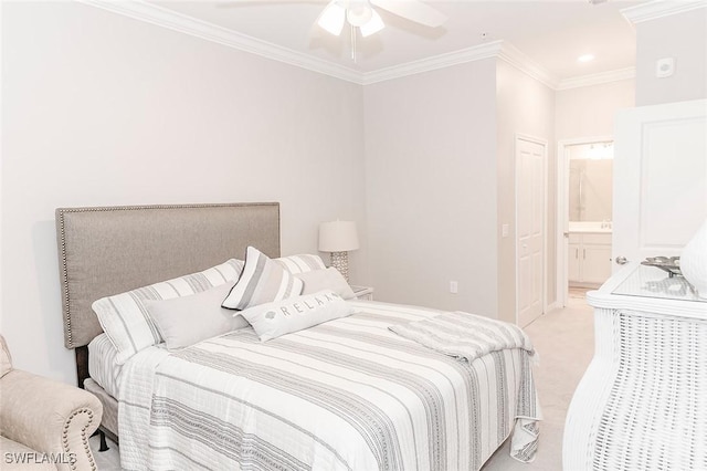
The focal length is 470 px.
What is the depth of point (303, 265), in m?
3.363
